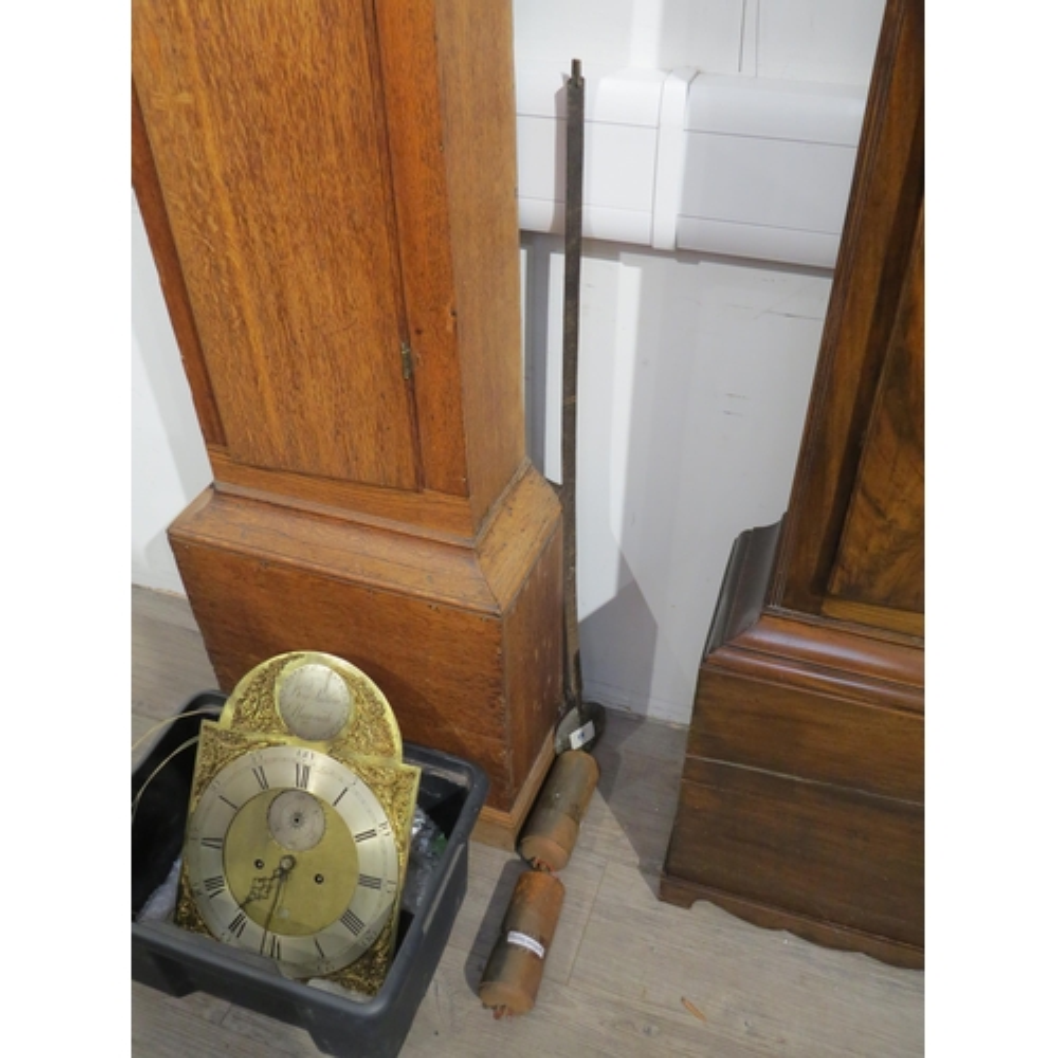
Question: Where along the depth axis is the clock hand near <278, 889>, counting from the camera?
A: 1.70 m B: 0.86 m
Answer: A

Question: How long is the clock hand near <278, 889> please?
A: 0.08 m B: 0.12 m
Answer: B

